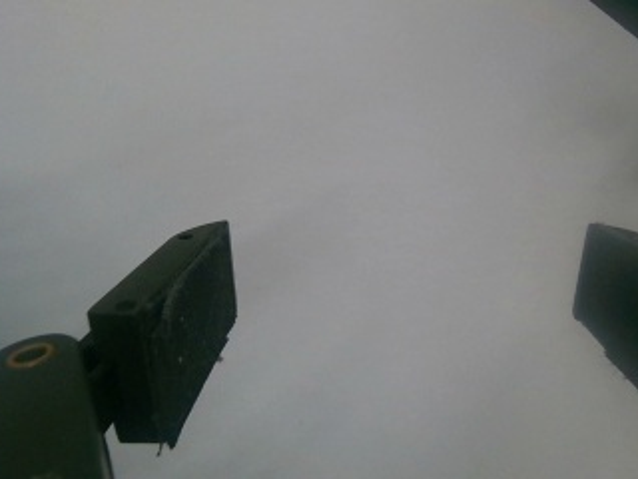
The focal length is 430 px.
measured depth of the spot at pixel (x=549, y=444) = 8.4 in
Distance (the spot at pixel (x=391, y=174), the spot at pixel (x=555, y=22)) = 12.6 in
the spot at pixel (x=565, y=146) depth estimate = 13.4 in
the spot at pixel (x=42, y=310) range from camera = 7.6 in
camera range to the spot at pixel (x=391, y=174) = 11.0 in
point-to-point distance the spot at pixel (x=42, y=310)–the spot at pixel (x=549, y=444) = 9.8 in
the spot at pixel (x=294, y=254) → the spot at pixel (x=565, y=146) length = 10.1 in
